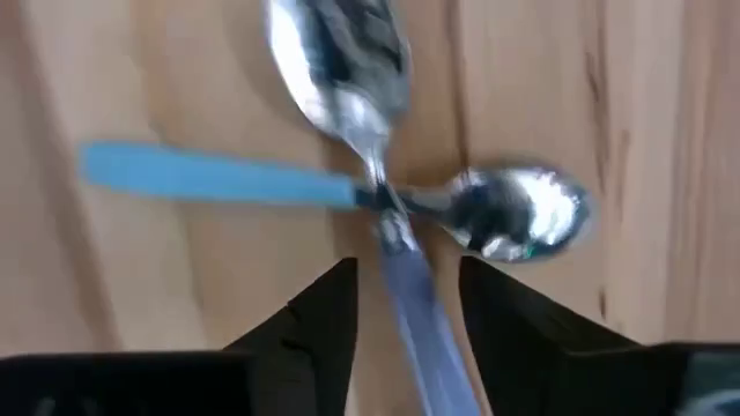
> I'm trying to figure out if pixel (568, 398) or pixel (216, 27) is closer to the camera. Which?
Pixel (568, 398).
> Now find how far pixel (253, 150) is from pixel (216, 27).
37 millimeters.
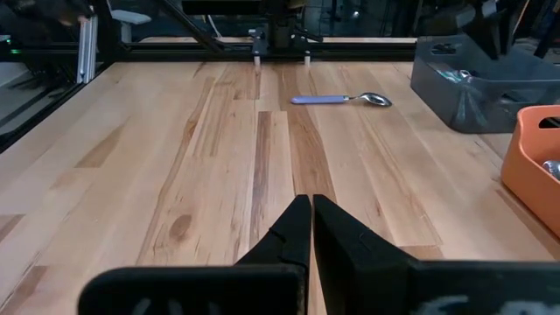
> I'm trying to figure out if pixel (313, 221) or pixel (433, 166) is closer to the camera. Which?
Pixel (313, 221).
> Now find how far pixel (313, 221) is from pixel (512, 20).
476 millimeters.
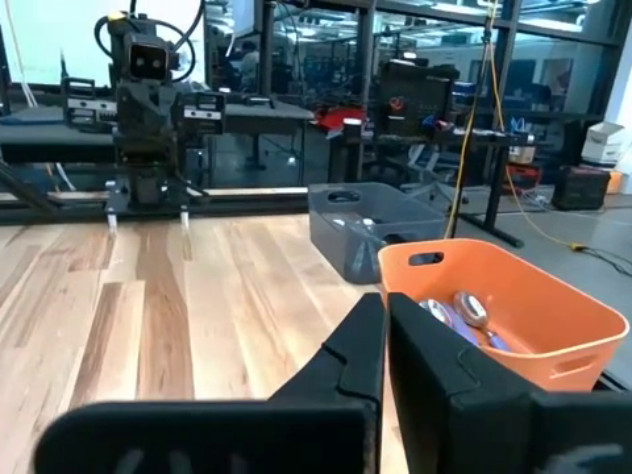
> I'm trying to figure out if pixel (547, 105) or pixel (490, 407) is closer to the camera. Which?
Pixel (490, 407).
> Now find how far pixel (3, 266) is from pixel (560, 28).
5284 millimeters.
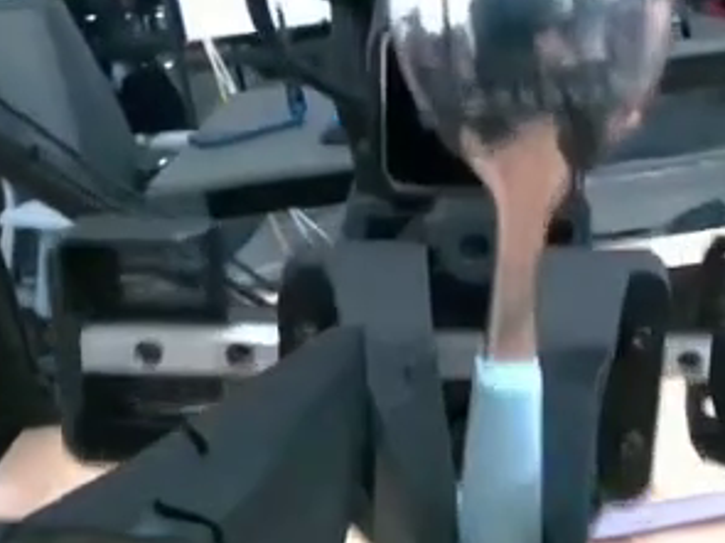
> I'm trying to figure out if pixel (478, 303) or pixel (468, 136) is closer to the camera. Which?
Pixel (468, 136).
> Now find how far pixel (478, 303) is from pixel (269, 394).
100 millimeters.
